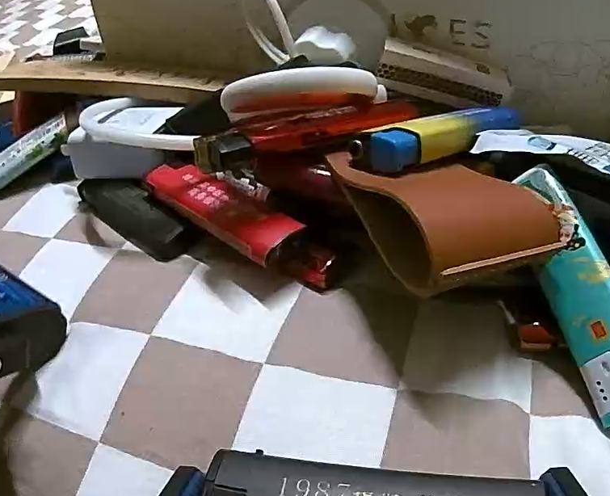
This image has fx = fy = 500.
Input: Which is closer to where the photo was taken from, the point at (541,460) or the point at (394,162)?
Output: When the point at (541,460) and the point at (394,162) are compared by distance to the camera, the closer is the point at (541,460).
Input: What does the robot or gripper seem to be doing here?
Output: Probably picking through a cluttered pile
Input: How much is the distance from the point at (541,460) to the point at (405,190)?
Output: The vector from the point at (541,460) to the point at (405,190) has a length of 3.0 inches.
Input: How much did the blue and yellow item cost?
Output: The photo can't tell us that
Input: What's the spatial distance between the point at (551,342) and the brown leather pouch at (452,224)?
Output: The actual distance between the point at (551,342) and the brown leather pouch at (452,224) is close to 2.0 inches.
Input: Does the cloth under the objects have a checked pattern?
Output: Yes, it does
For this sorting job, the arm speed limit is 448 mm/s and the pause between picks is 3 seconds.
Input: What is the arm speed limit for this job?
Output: The arm speed limit is 448 mm/s.
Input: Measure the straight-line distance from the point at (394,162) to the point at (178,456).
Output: Between the point at (394,162) and the point at (178,456), the distance is 4.0 inches.
